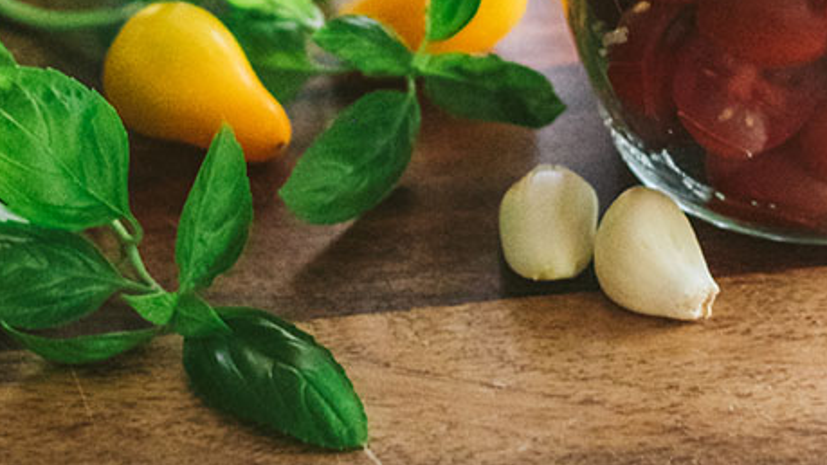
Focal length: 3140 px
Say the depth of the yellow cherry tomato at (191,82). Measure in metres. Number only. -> 0.588
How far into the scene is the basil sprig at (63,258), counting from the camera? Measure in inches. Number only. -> 21.5
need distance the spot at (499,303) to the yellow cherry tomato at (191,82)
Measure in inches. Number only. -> 2.9
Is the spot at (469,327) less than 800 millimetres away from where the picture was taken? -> yes
